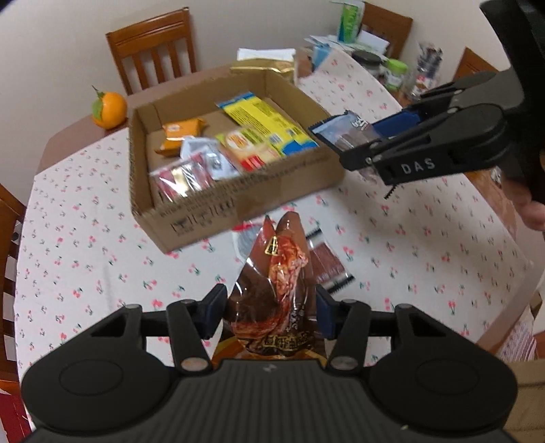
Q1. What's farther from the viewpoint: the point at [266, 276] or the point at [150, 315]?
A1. point at [266, 276]

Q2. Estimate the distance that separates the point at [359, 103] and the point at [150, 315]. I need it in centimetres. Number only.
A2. 52.8

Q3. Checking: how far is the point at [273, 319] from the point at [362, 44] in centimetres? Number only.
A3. 145.1

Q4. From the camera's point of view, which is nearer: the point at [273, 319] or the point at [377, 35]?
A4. point at [273, 319]

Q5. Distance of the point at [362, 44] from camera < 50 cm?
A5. no

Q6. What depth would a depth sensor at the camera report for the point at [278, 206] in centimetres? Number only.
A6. 31.2

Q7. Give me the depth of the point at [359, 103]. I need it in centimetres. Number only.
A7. 46.9

